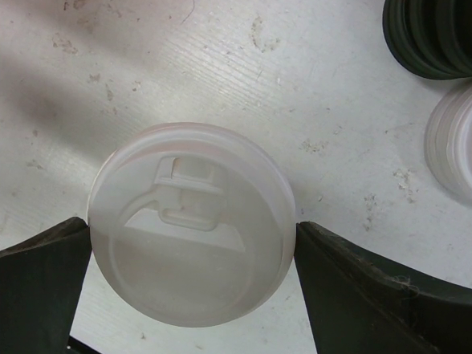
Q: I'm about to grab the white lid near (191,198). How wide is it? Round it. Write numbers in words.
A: eight centimetres
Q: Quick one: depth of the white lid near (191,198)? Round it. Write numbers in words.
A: thirteen centimetres
